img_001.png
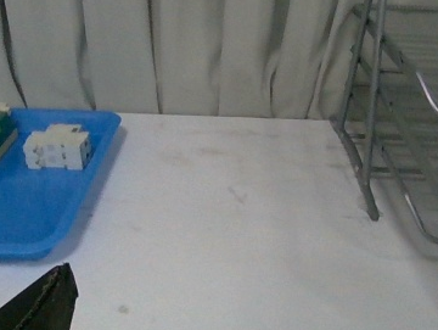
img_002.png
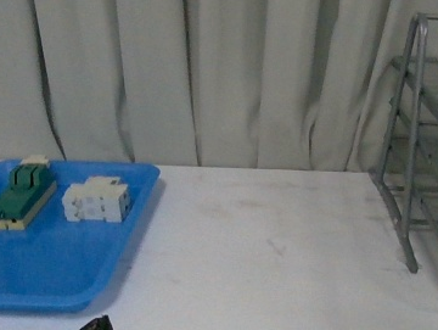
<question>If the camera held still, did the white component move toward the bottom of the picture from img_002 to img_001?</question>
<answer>no</answer>
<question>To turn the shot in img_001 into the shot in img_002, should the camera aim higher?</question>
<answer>yes</answer>
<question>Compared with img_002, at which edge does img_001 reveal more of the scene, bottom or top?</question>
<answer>bottom</answer>
